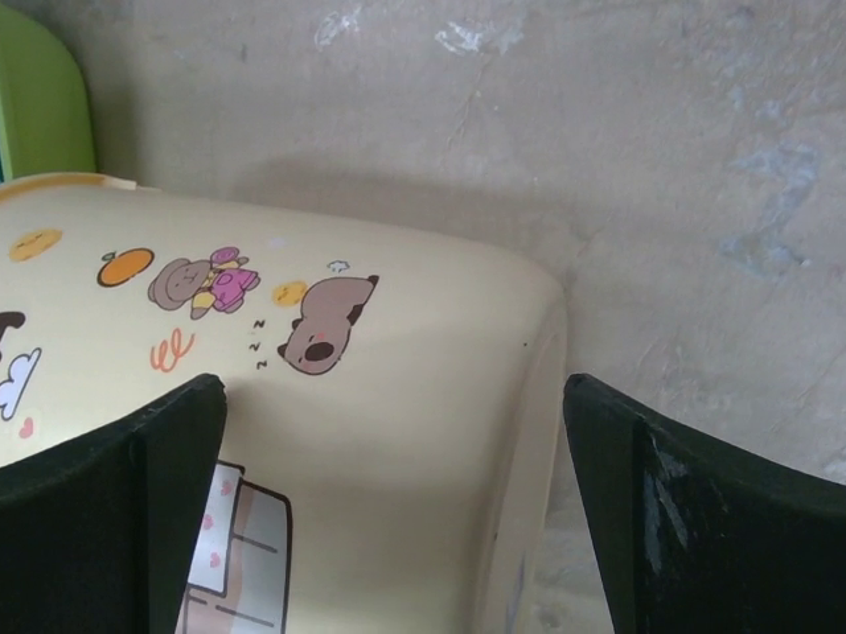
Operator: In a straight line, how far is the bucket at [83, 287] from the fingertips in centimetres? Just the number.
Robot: 11.4
